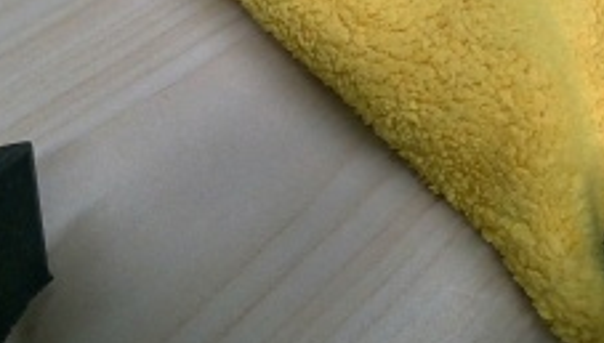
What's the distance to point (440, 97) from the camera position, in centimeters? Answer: The distance between the lens and point (440, 97) is 10.4cm.
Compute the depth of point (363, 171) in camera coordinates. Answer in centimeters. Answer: The distance from the camera to point (363, 171) is 11.0cm.
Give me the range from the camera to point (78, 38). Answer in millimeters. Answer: Point (78, 38) has a depth from the camera of 117mm.
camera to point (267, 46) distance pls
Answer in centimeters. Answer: In camera coordinates, point (267, 46) has a depth of 11.9cm.
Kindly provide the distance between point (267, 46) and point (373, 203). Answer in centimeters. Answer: Point (267, 46) and point (373, 203) sit about 3.9cm from each other.
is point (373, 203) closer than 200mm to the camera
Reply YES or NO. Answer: YES.
